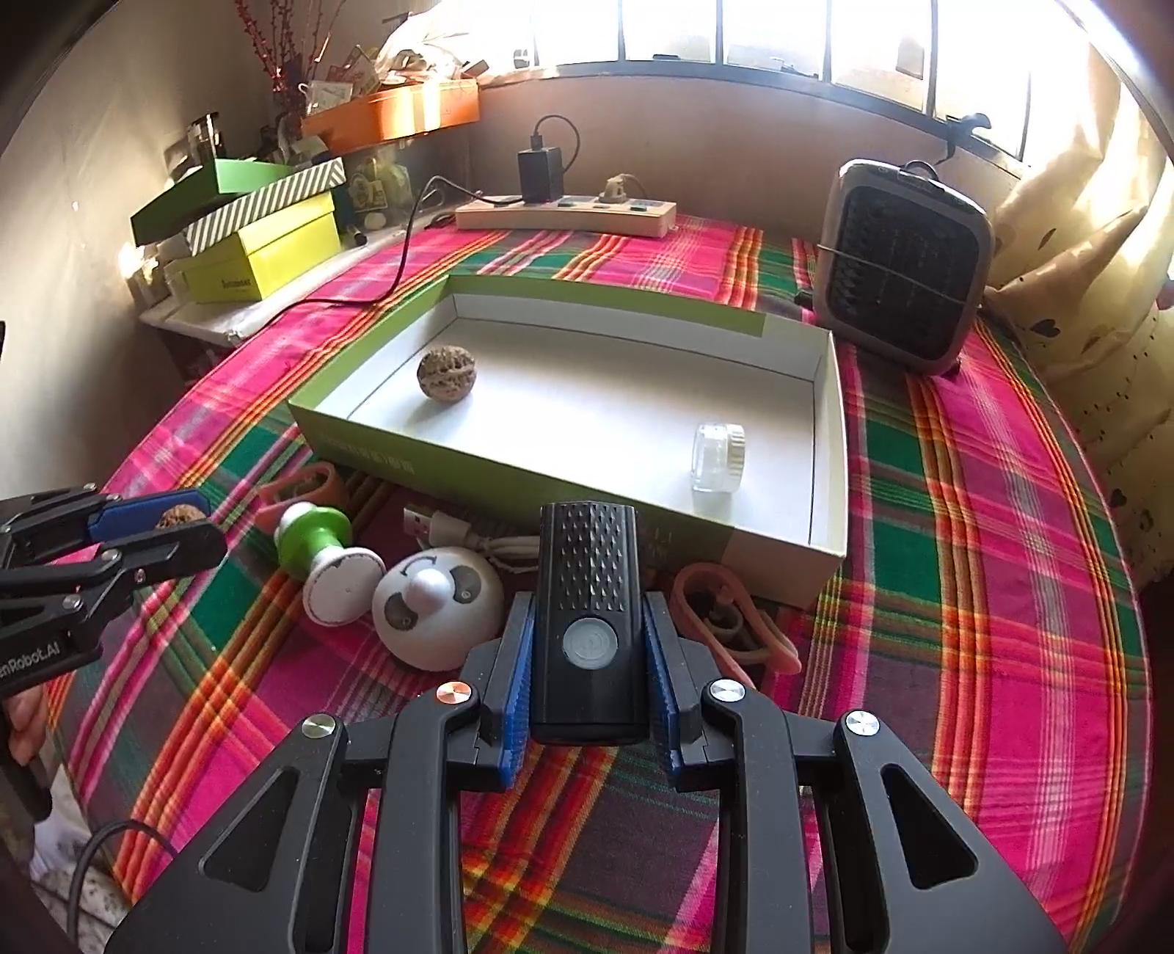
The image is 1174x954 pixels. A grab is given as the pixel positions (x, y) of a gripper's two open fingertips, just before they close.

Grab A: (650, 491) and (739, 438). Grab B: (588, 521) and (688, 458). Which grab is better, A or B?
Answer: A

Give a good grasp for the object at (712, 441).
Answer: [[667, 470], [756, 474]]

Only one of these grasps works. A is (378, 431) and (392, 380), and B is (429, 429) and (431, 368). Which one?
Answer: B

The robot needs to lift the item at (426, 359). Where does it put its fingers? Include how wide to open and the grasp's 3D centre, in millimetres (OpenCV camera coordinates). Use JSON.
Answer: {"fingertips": [[388, 408], [515, 372]], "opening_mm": 71, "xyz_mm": [-69, -54, 227]}

